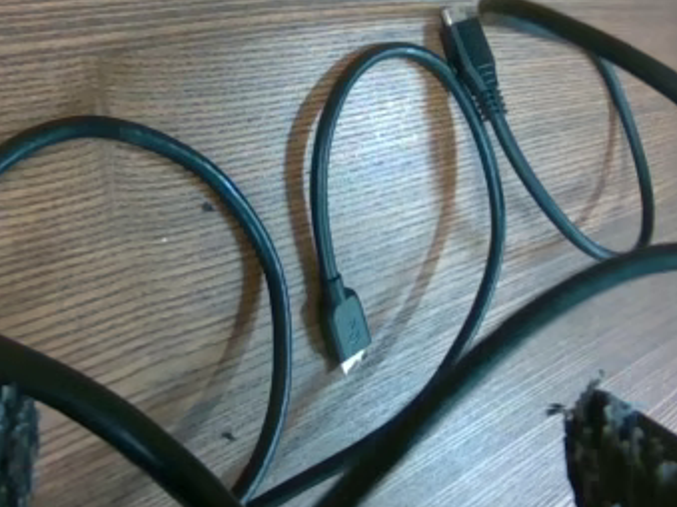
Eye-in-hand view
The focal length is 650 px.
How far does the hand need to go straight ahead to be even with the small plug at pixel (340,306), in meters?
0.103
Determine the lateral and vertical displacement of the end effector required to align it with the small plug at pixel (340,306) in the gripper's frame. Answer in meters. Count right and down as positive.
[0.010, 0.056]
